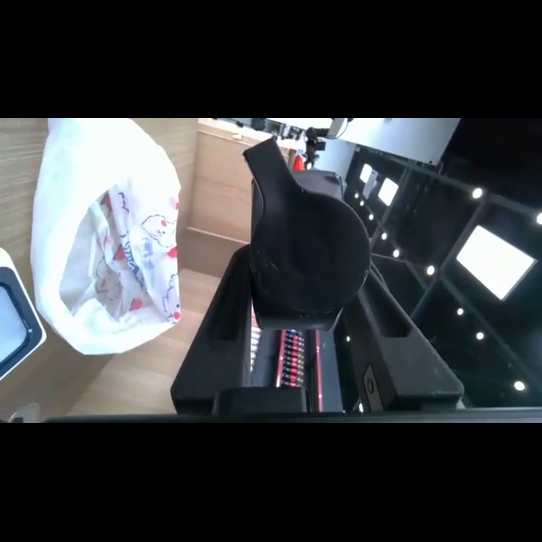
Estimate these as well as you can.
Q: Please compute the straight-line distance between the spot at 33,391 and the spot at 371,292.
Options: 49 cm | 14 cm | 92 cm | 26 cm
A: 49 cm
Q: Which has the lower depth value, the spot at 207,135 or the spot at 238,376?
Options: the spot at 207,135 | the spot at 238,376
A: the spot at 238,376
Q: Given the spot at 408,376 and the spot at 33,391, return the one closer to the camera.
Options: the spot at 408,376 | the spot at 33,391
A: the spot at 408,376
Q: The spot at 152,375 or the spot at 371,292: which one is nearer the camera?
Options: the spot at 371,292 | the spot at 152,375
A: the spot at 371,292
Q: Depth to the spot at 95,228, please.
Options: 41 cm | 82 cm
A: 41 cm
